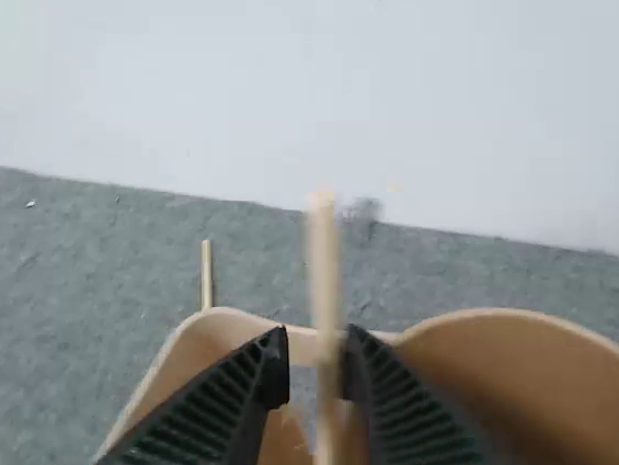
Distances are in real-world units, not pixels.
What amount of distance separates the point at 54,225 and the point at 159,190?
101 millimetres

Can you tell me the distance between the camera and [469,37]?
31.1 cm

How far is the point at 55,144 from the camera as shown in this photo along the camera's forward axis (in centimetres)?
53.5

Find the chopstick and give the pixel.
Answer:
(322, 256)

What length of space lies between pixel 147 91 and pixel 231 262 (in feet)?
0.55

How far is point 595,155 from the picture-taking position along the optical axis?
33.2cm

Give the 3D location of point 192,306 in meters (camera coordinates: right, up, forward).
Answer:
(-0.087, -0.055, 0.371)

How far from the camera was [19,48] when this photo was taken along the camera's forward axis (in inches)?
17.68

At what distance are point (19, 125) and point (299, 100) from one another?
1.072ft

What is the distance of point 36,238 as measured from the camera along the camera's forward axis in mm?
455

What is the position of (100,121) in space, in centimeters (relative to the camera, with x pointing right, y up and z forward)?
(-20.0, 10.6, 48.4)

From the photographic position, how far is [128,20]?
387mm

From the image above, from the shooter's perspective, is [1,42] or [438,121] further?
[1,42]

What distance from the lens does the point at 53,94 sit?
1.572 feet

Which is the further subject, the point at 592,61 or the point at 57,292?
the point at 57,292

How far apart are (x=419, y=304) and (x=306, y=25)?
0.21 m

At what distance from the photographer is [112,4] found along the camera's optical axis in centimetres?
38.1
